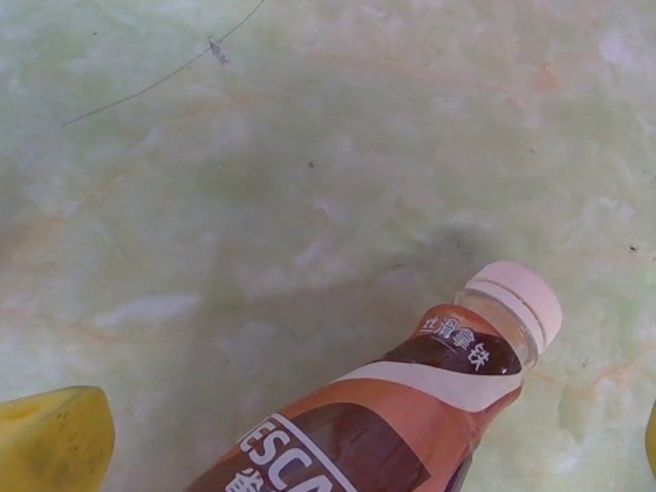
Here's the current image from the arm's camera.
camera to the surface at 467,340 longer than camera to the surface at 294,307?
Answer: no
Estimate how far from the lens the brown-labelled coffee bottle seen at 386,434 is. (in inches) Tell me briefly.
Answer: 5.2in from the camera.
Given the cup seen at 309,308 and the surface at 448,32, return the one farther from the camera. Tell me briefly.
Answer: I don't see the cup anywhere in the frame.
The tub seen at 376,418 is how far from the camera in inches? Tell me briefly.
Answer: I can't find the tub in this picture.
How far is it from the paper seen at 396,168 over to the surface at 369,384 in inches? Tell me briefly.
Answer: No paper in view, so I can't say.
